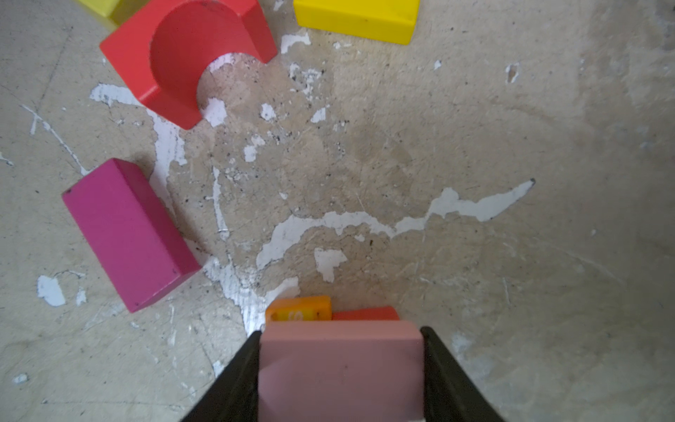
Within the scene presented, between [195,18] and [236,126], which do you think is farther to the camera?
[236,126]

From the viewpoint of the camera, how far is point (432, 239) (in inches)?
4.65

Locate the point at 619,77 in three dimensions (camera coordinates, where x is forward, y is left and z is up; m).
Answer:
(0.120, -0.143, 0.063)

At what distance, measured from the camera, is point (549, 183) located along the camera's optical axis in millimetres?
118

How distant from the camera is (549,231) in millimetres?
118

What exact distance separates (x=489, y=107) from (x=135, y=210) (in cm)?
17.5

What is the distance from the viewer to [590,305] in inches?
4.56

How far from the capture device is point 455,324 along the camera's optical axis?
0.116 m

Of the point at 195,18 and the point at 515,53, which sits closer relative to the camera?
the point at 195,18

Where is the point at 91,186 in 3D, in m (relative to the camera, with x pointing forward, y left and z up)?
(0.106, 0.110, 0.010)

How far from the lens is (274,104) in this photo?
0.122 meters

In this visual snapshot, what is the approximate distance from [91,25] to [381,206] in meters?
0.176

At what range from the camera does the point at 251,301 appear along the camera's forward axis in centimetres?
11.8

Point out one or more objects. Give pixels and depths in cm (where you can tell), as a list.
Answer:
- red block [365, 313]: 11.5 cm
- orange block [299, 309]: 10.3 cm
- smooth pale pink block [339, 365]

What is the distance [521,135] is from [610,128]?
0.044 metres

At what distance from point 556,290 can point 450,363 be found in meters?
0.082

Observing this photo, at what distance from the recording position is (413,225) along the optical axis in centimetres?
11.9
